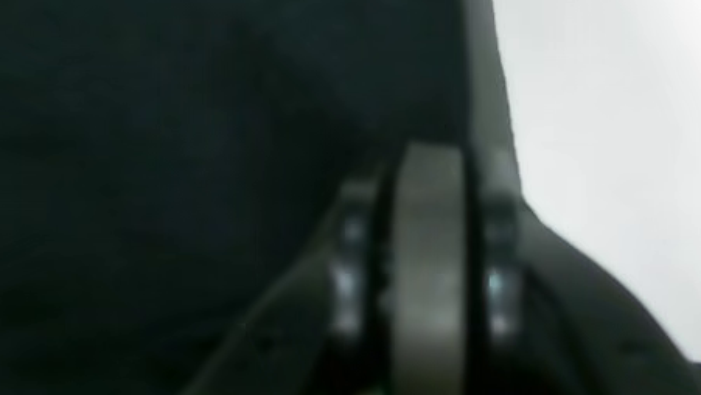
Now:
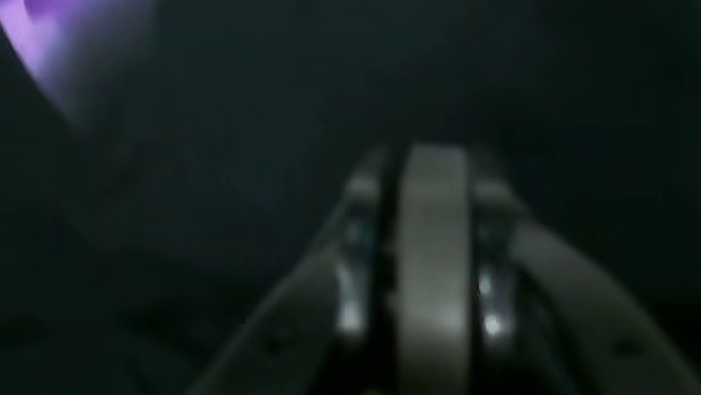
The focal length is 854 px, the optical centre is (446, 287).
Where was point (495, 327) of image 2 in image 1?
moved
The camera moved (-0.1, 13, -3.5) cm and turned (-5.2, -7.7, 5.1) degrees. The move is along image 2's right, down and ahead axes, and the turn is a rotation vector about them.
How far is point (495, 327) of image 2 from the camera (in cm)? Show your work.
In image 1: it moved, so can't triangulate
Estimated depth: about 9.6 cm
